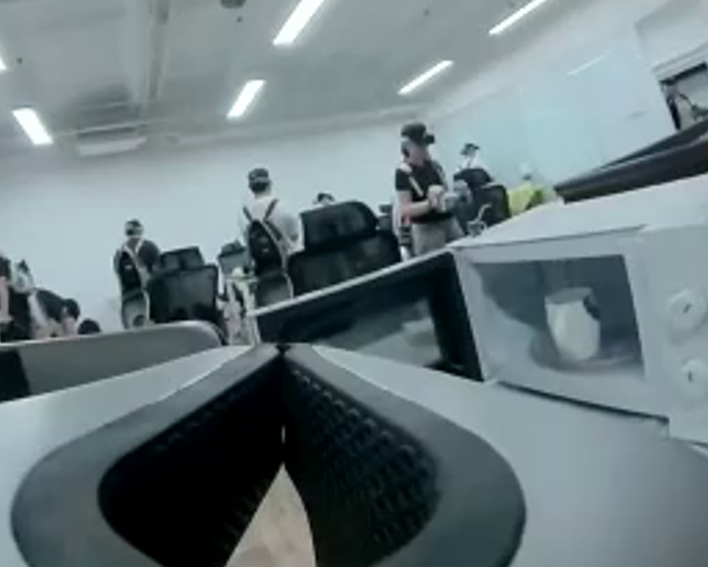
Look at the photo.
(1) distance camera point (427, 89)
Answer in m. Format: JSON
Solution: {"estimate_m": 6.037}
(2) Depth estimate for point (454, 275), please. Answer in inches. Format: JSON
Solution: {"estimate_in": 27.8}
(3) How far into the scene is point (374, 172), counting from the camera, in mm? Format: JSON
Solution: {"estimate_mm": 6263}
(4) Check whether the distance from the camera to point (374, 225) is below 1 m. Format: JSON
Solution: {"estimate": false}
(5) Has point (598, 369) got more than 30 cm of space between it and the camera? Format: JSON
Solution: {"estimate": true}
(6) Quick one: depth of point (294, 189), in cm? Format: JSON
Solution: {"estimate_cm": 600.7}
